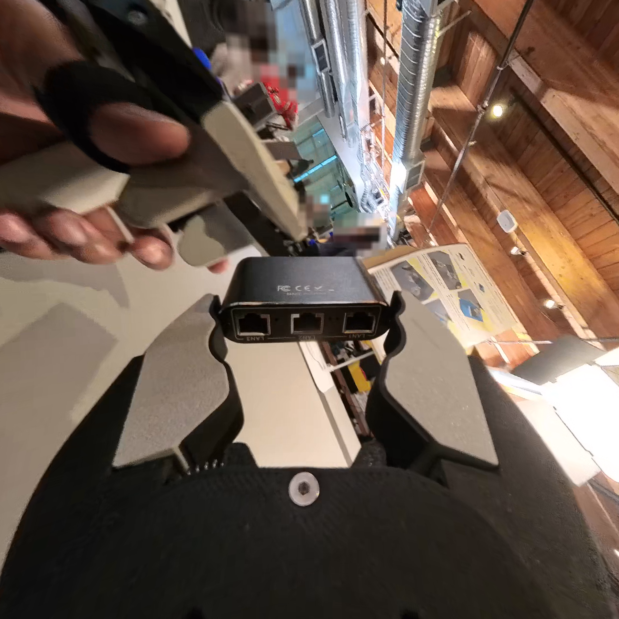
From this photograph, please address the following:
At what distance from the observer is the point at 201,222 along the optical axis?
0.559 feet

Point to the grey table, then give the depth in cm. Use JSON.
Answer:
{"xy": [274, 402], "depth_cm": 35.8}

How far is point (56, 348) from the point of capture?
5.78 inches

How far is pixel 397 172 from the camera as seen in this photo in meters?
4.50

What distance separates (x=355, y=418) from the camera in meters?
1.78

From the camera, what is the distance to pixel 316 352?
26.12 inches

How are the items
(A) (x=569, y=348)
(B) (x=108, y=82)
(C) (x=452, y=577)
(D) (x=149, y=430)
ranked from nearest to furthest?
(C) (x=452, y=577)
(D) (x=149, y=430)
(B) (x=108, y=82)
(A) (x=569, y=348)

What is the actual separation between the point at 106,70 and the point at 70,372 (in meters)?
0.15

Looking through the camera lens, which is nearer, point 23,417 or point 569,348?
point 23,417

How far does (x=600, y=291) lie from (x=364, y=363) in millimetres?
2699

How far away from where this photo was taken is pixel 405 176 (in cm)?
426.7

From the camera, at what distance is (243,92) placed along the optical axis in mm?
1813

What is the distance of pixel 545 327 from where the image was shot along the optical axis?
3.85 m

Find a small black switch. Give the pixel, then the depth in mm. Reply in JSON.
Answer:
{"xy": [294, 288], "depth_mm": 115}

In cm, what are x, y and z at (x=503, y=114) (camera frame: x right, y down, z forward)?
(224.5, -225.6, 301.2)

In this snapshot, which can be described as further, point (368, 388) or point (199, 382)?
point (368, 388)

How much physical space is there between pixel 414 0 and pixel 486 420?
11.838ft

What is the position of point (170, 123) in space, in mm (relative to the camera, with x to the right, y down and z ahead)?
(-50, -67, 94)

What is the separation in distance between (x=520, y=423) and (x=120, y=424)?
10.1cm
